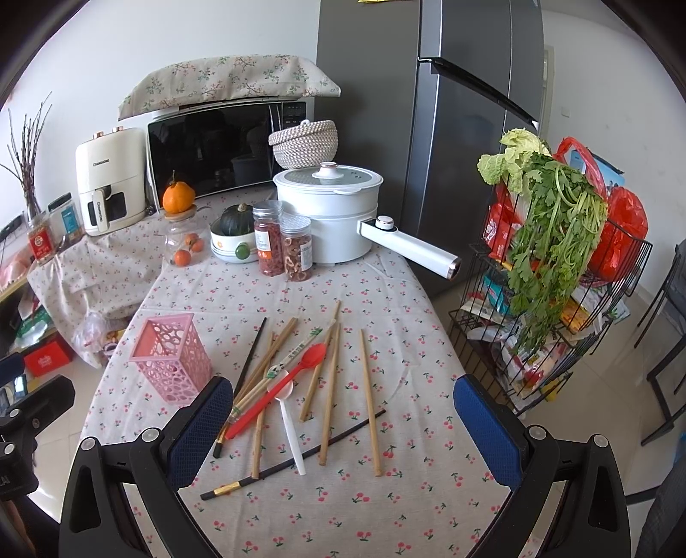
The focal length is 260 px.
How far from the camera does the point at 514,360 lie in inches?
16.30

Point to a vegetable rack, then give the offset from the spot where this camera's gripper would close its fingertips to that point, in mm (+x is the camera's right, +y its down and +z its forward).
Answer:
[558,309], offset (271, -27, 129)

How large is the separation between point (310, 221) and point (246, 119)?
0.393 metres

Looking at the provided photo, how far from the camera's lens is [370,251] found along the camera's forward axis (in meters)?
0.615

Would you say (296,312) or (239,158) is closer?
(296,312)

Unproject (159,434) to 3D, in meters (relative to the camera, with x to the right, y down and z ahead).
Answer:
(-0.060, 0.042, 0.061)

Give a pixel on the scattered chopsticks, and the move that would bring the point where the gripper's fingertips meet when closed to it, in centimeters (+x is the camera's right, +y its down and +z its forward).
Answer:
(330, 386), offset (-2.0, 7.3, 20.2)

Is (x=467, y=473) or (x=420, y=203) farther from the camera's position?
(x=420, y=203)

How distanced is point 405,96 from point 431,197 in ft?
0.954

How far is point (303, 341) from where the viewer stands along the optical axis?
1.234ft

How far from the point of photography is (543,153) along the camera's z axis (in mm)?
256

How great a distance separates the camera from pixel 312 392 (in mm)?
325

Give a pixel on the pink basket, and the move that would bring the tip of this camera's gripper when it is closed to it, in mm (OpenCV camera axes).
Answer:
(169,359), offset (-187, 24, 102)

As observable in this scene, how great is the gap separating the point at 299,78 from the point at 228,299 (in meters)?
0.600

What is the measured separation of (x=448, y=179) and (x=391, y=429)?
0.649 meters

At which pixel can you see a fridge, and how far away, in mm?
[450, 129], 537 mm

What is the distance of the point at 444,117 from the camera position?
1.654 ft

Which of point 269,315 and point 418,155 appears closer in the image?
point 269,315

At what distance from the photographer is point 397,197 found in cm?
70.0

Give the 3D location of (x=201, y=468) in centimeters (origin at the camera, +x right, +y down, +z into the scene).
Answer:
(-16.6, 19.1, 22.7)

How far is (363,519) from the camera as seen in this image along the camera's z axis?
0.198 meters
